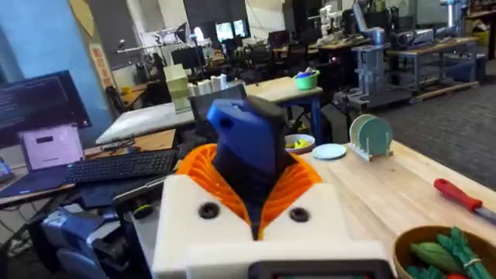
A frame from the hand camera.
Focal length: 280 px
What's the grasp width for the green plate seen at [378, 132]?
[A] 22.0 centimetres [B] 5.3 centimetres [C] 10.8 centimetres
[C]
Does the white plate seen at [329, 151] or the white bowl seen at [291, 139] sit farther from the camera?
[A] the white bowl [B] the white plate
[A]
